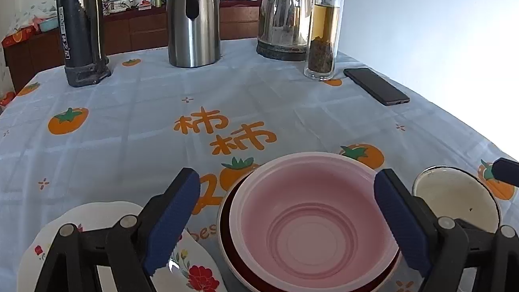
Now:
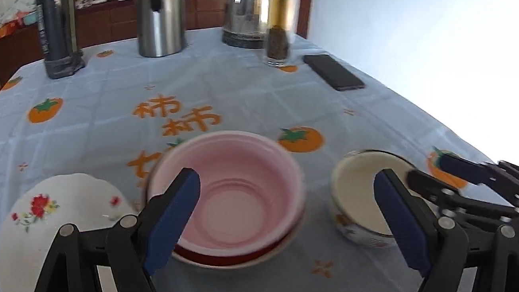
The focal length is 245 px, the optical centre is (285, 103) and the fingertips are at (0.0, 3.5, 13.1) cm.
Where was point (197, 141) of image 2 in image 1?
[275, 164]
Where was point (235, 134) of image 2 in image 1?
[316, 155]
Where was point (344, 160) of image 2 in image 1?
[419, 178]
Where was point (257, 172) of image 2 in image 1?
[338, 195]
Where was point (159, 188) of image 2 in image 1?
[235, 217]
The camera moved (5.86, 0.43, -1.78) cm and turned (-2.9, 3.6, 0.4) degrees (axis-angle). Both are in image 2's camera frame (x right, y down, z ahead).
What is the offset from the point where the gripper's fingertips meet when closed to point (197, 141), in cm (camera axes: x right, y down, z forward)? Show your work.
In image 1: (275, 164)
Lens distortion: too large to triangulate
Estimated depth ~ 20.5 cm
Right of the camera ~ -7.9 cm
Down from the camera ~ 3.3 cm
From the fingertips = (right, down, depth) - fingertips = (-7.9, 3.3, 20.5) - (0.0, 3.5, 13.1) = (-7.9, -0.2, 7.4) cm
Would closing now pinch that exact spot? no
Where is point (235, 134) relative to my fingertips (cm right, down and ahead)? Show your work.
In image 1: (316, 155)
Lens distortion: small
Without the rotation = (316, 155) rotated by (2.9, -3.6, -0.4) degrees = (301, 142)
Parallax in x = 301 - 235 = 66 px
Pixels from centre = 301 - 285 = 16 px
Depth = (focal length * move right - pixels from centre * move ahead) / parallax = (245 * 5.86 - 16 * (-1.78)) / 66 = (1435.7 - (-28.48)) / 66 = 1464.18 / 66 = 22.2 cm
Right of the camera = (x - centre x) * depth / focal length = (235 - 285) * 22.2 / 245 = -4.5 cm
Down from the camera = (y - centre y) * depth / focal length = (134 - 103) * 22.2 / 245 = 2.8 cm
From the fingertips = (right, down, depth) - fingertips = (-4.5, 2.8, 22.2) - (0.0, 3.5, 13.1) = (-4.5, -0.7, 9.1) cm
Would closing now pinch that exact spot? no
